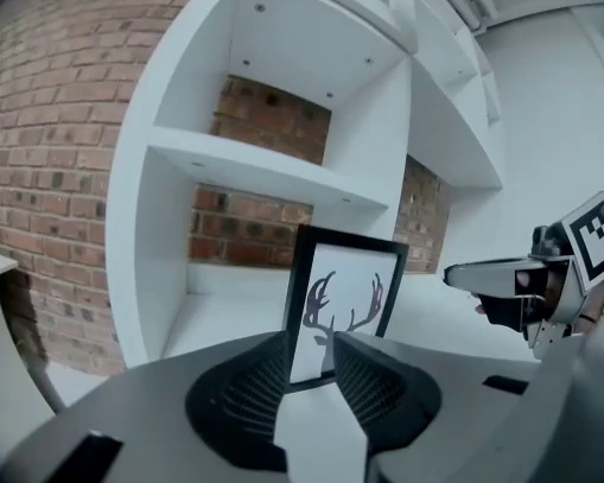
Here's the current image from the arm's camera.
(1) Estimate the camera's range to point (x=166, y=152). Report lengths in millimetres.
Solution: Around 127 mm
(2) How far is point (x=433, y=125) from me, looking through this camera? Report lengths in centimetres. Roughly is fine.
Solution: Around 33 cm
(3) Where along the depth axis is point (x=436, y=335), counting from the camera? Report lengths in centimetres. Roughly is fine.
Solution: Around 35 cm
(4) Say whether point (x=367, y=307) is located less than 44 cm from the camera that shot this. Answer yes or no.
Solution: Yes
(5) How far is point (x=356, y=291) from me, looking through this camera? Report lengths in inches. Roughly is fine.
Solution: Around 8 in
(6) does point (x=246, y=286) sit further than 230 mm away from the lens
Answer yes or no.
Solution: Yes
